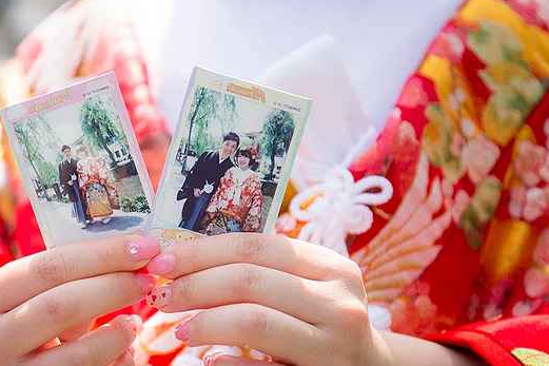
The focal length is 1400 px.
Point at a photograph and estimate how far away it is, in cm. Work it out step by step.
Location: (80, 161)
Edges: (55, 92), (105, 233)
Size in the image = sqrt((105 - 55)^2 + (233 - 92)^2) = 150 px
Actual size: about 7.0 cm
Distance = focal length * actual size / size in the image = 1400 * 7.0 / 150 = 65.3 cm
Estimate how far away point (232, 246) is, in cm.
63.2
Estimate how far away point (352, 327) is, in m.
0.625
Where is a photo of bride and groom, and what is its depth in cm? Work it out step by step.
Location: (226, 161)
Edges: (194, 231), (259, 90)
Size in the image = sqrt((259 - 194)^2 + (231 - 90)^2) = 155 px
Actual size: about 7.3 cm
Distance = focal length * actual size / size in the image = 1400 * 7.3 / 155 = 65.9 cm
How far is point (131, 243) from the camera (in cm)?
63.5
